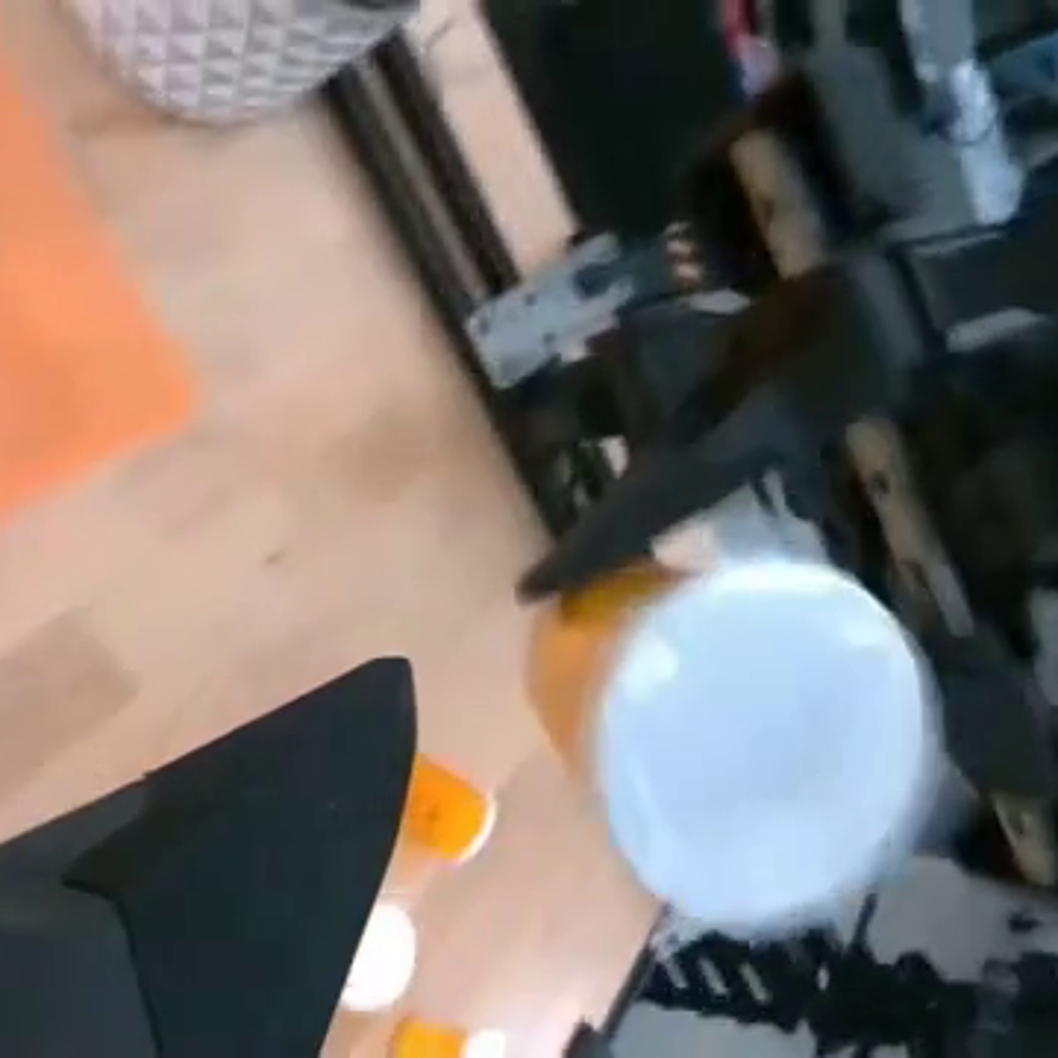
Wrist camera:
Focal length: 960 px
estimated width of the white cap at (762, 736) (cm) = 4.4
